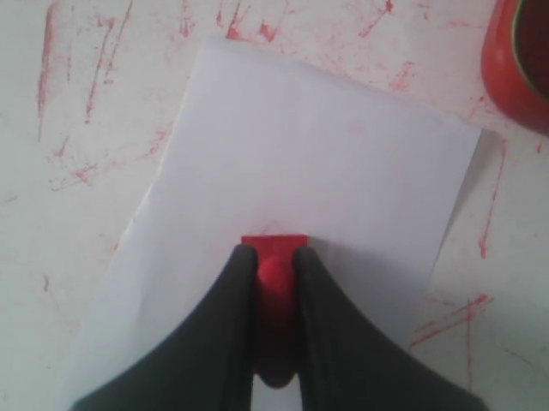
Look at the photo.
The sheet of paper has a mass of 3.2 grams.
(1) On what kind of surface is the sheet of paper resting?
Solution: A white surface with red marks
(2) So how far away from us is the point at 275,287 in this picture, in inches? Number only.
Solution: 4.1
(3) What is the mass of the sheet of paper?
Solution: The sheet of paper has a mass of 3.2 grams.
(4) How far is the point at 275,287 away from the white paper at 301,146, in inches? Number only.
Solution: 2.2
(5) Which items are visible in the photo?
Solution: White paper, a red object between dark gripper fingers, and part of a rounded red object
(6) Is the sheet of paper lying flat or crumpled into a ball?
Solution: Flat
